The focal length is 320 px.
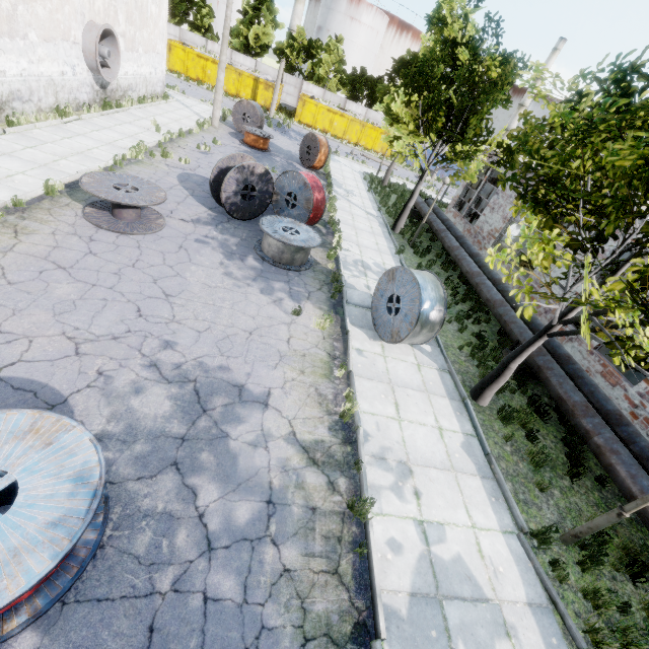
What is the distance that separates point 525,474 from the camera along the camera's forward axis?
705cm

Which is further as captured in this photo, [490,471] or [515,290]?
[490,471]

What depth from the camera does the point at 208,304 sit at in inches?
307

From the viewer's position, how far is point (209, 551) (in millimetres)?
4152

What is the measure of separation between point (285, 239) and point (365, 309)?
10.7ft

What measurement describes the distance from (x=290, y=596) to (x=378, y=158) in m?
40.1

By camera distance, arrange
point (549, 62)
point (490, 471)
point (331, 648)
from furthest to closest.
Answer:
point (549, 62) → point (490, 471) → point (331, 648)

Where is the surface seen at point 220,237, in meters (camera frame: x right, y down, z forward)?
(-3.37, -2.81, 10.51)

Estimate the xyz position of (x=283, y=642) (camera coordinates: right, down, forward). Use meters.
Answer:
(-0.47, 3.66, 3.74)

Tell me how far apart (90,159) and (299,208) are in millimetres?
7652

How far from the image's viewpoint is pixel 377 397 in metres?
7.33

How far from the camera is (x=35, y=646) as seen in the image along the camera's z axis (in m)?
3.13

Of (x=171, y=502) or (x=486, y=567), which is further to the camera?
(x=486, y=567)

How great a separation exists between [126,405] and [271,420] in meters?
2.38

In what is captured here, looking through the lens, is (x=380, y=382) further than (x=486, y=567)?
Yes

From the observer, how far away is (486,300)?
11570 millimetres

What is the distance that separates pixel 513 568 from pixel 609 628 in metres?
1.26

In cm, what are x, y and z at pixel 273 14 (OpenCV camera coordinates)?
(-600, -3631, 3803)

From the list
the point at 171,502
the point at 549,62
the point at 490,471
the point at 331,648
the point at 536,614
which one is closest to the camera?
the point at 331,648

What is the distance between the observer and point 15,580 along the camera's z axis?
9.25ft

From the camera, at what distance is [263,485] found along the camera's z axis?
16.4 ft

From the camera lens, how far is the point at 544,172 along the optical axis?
201 inches

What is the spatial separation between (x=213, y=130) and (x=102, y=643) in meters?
24.3
